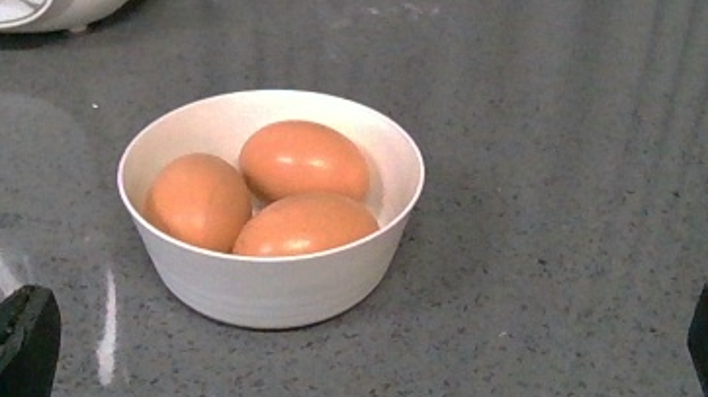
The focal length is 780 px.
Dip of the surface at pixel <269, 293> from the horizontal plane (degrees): 76
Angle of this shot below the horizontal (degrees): 36
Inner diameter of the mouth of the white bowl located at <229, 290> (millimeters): 106
